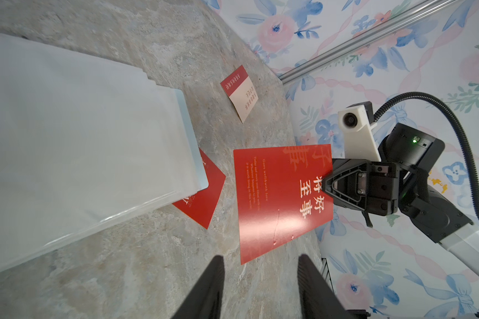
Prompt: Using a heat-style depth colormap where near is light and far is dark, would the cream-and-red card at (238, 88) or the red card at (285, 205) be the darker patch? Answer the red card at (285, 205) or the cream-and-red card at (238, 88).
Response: The cream-and-red card

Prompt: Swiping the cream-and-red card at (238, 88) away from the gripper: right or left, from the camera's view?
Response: Left

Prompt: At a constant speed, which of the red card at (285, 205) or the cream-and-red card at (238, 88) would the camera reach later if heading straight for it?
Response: The cream-and-red card

